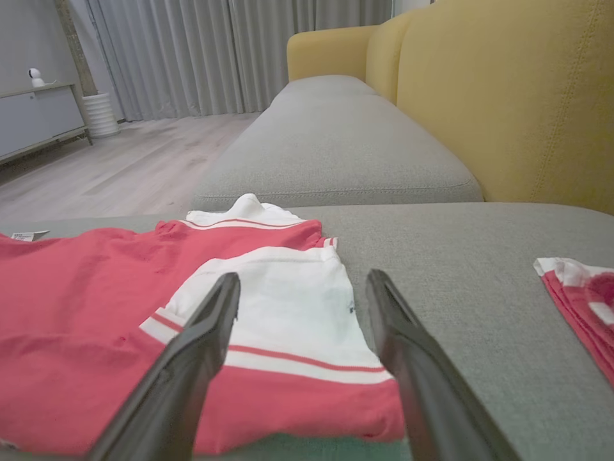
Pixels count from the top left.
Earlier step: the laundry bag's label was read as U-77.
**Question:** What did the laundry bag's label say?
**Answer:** The laundry bag's label said U-77.

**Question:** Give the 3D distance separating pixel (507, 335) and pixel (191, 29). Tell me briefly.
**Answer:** About 151.2 in.

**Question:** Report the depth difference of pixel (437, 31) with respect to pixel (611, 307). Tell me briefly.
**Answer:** Pixel (437, 31) is farther by 27.7 in.

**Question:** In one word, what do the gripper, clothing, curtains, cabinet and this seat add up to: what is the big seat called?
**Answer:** Sofa

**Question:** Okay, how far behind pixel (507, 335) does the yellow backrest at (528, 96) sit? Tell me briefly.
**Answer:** Depth difference is 11.5 in.

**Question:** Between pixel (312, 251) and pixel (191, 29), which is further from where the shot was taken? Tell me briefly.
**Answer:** Pixel (191, 29) lies farther out.

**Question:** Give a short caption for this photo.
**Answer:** A gripper reaches toward red and white clothing on a sofa.

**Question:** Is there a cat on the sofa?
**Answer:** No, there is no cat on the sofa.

